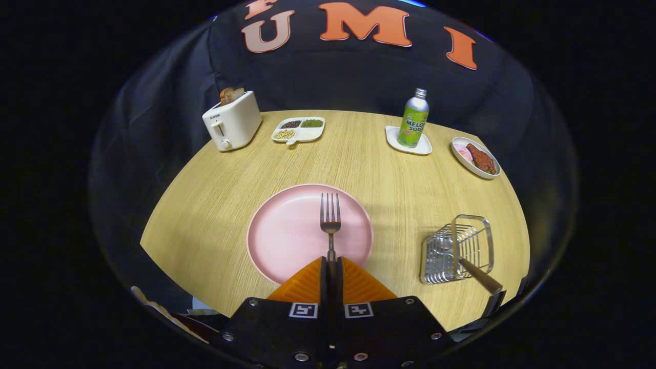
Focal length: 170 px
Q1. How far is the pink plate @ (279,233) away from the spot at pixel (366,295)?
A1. 22.9cm

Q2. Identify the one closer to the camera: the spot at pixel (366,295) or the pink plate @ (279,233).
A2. the spot at pixel (366,295)

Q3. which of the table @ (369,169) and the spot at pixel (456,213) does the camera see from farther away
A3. the table @ (369,169)

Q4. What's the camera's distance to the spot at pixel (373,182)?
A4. 36.6cm

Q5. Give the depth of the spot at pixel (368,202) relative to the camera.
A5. 33.0cm

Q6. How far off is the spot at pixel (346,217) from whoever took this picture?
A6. 29.9cm

